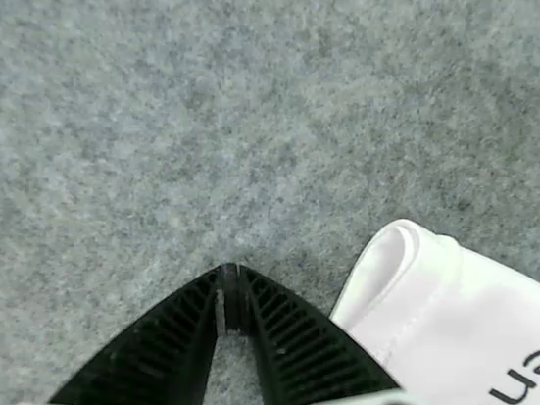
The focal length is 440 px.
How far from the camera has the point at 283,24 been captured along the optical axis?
0.401 ft

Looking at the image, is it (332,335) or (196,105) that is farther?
(196,105)

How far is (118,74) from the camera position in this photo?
0.118 metres

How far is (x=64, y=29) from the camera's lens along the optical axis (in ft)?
0.375

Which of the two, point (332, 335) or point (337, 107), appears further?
point (337, 107)

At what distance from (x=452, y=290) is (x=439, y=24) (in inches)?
3.00

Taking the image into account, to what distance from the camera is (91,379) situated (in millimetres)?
83

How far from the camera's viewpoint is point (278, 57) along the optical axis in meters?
0.123

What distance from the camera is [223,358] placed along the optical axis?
0.440 ft

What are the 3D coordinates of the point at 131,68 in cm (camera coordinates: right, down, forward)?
(-3.7, -3.6, 11.8)

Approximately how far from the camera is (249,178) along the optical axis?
0.417ft

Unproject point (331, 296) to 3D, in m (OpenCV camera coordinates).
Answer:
(0.019, 0.029, 0.136)

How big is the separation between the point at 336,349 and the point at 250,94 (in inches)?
2.76

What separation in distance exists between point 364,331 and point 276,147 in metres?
0.059

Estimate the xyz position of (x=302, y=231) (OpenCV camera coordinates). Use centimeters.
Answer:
(1.0, 0.9, 13.2)

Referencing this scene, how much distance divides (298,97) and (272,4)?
1.00 inches

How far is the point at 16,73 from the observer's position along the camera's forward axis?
0.374ft

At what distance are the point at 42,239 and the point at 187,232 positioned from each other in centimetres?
4.0

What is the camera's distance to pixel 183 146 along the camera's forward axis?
123 millimetres

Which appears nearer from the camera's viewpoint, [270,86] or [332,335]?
[332,335]
